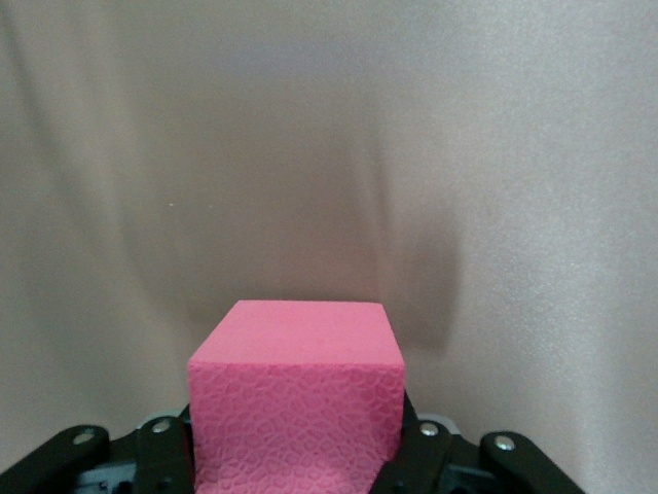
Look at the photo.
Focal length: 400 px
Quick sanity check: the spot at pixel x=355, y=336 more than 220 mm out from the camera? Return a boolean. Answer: False
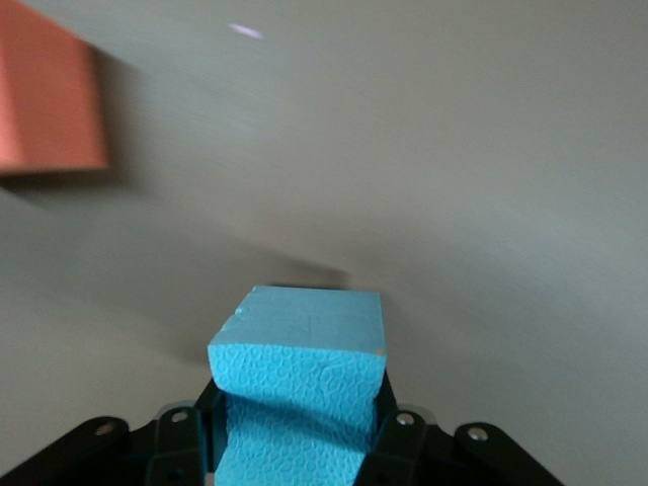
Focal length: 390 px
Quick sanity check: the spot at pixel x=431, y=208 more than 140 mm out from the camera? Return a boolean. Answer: True
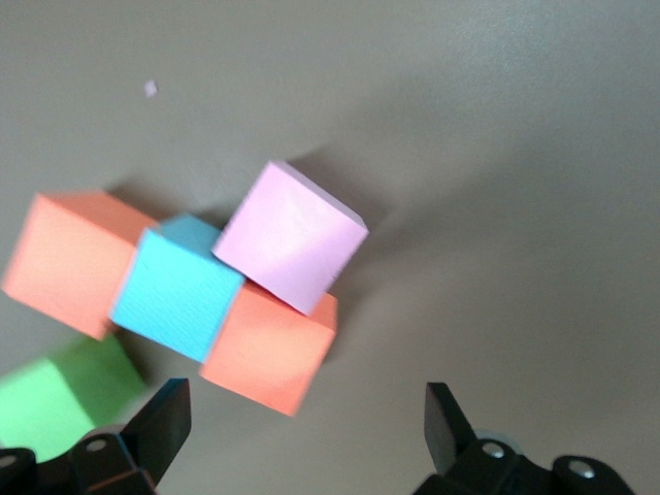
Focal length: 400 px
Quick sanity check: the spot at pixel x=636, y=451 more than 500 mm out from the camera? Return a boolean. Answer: False
